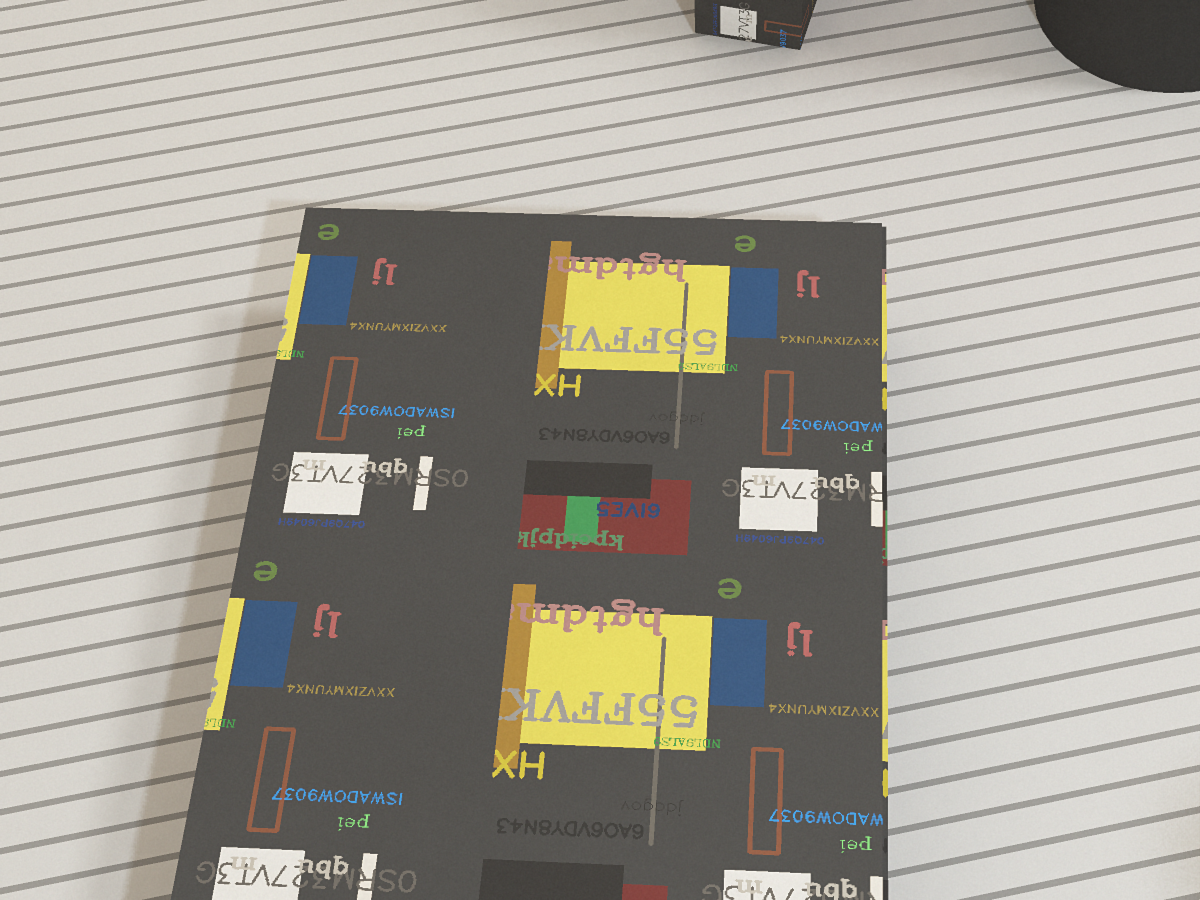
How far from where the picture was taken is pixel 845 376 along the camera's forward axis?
0.488 metres

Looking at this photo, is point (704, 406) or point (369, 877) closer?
point (369, 877)

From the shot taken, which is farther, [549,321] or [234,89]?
[234,89]

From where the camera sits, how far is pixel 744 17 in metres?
0.587

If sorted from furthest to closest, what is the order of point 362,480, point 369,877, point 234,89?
point 234,89 → point 362,480 → point 369,877

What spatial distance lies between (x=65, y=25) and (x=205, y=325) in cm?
10.7

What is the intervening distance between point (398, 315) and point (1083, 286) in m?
0.151

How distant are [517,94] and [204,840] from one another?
0.222 metres

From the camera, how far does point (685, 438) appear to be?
1.575ft

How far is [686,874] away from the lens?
422 millimetres

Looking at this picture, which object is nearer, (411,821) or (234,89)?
(411,821)

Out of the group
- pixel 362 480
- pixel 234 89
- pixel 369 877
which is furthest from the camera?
pixel 234 89

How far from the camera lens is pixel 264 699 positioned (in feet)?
1.464

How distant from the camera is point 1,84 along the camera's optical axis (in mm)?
593

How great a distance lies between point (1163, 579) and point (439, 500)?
0.144 meters

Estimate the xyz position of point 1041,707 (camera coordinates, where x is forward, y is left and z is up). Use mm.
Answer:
(476, -84, -49)

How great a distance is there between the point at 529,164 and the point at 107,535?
0.133m

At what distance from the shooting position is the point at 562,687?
44.6 cm

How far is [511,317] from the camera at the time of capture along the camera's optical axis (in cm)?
50.1

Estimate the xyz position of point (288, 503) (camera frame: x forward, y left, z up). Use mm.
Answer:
(474, 59, -10)

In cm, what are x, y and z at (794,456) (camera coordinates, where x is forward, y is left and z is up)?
(47.6, -3.7, -0.1)

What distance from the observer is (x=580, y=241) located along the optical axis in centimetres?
51.3

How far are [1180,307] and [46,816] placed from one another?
0.850 ft
